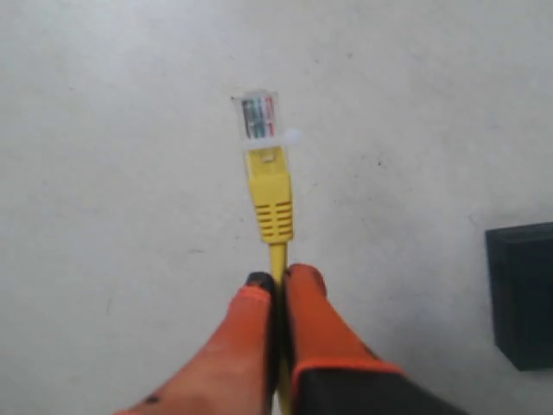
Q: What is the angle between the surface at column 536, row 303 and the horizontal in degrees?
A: 1
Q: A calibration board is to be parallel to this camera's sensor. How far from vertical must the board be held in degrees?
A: 78
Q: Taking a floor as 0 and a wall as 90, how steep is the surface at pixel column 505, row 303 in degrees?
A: 88
